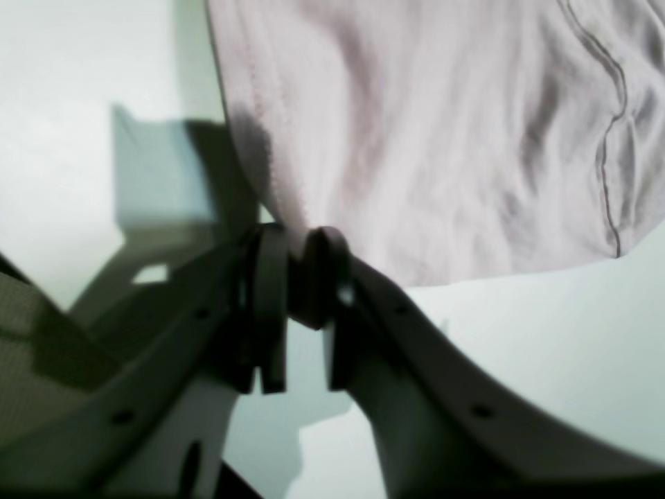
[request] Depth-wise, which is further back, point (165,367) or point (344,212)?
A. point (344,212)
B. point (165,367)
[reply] A
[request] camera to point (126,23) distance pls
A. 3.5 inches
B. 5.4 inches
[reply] A
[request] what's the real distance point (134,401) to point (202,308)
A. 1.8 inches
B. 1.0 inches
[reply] B
